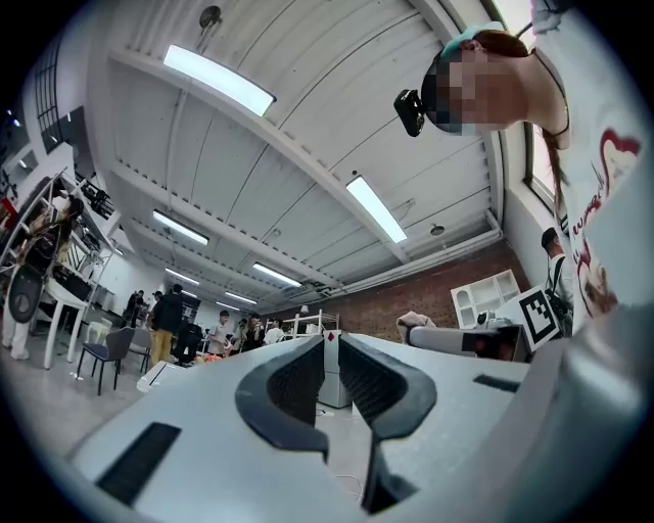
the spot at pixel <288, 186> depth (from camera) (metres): 2.0
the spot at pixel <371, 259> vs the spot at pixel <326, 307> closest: spot at pixel <371, 259>
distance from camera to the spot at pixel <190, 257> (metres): 3.6
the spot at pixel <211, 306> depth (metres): 5.3
